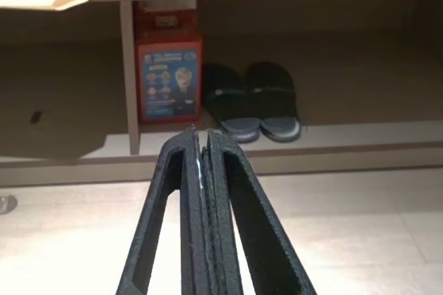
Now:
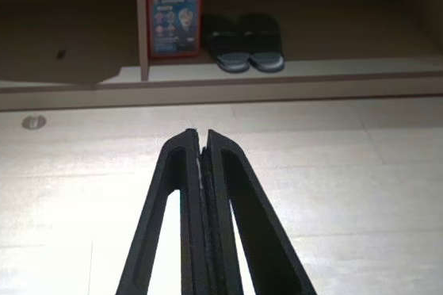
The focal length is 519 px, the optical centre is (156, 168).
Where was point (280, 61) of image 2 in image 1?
[296, 128]
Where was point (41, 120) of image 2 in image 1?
[11, 201]
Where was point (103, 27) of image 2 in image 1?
[87, 80]
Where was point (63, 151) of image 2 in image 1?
[36, 246]
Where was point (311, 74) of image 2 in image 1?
[333, 143]
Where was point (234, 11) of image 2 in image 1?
[239, 59]
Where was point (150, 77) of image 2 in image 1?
[142, 149]
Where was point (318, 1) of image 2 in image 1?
[334, 45]
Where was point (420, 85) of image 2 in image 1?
out of view
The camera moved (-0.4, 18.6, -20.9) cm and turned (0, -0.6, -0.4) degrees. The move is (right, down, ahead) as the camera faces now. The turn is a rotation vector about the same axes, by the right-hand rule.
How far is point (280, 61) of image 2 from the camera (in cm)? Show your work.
In image 1: (296, 128)
Lens distortion: small
Without the rotation = (296, 128) rotated by (0, 0.6, 0.4) degrees = (302, 129)
Parallax in y = 129 − 61 = 68 px
Pixels from centre = 129 − 168 = -39 px
Depth = (focal length × move down − pixels from centre × move ahead) / parallax = (519 × 18.6 − (-39) × (-20.9)) / 68 = (9653.4 − 815.1) / 68 = 8838.3 / 68 = 130.0 cm
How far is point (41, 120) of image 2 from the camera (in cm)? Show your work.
In image 1: (11, 201)
Lens distortion: small
Without the rotation = (11, 201) rotated by (0, 0.6, 0.4) degrees = (17, 200)
Parallax in y = 200 − 120 = 80 px
Pixels from centre = 200 − 168 = 32 px
Depth = (focal length × move down − pixels from centre × move ahead) / parallax = (519 × 18.6 − 32 × (-20.9)) / 80 = (9653.4 − (-668.8)) / 80 = 10322.2 / 80 = 129.0 cm
